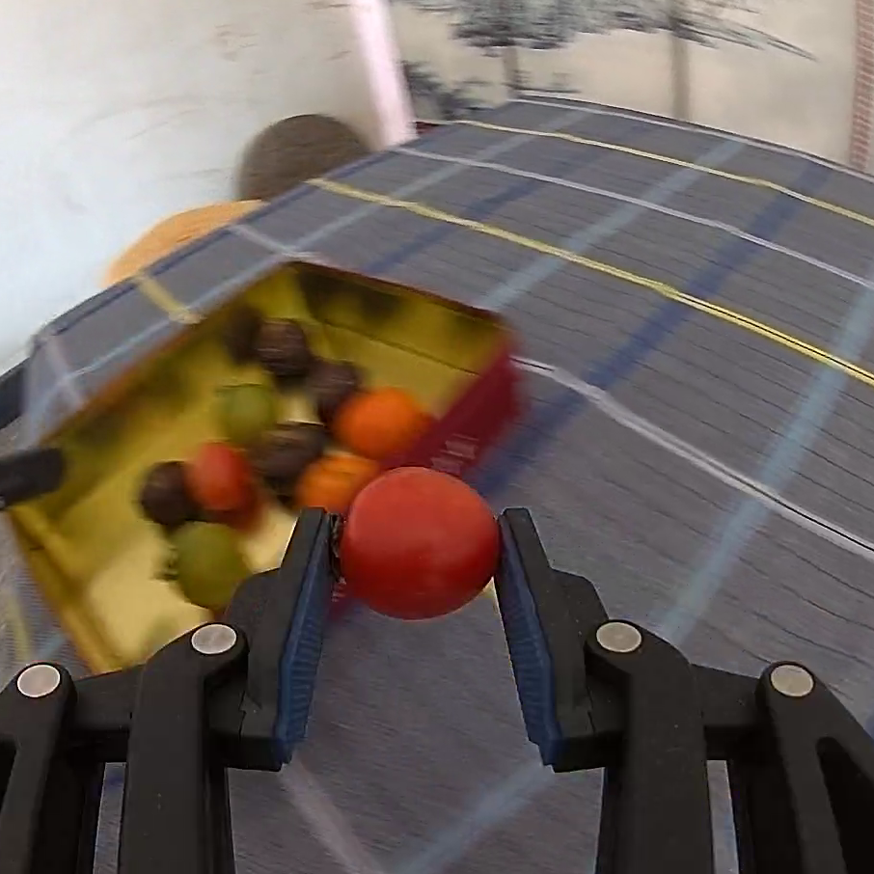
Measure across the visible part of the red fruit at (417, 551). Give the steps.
True size ≈ 2.9 cm
Opposite edges: (401, 619), (438, 471)
Size in pixels = √((438 - 401)² + (619 - 471)²) = 153 px
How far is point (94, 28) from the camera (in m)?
1.219
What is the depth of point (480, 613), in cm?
21.6
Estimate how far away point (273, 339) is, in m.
0.346
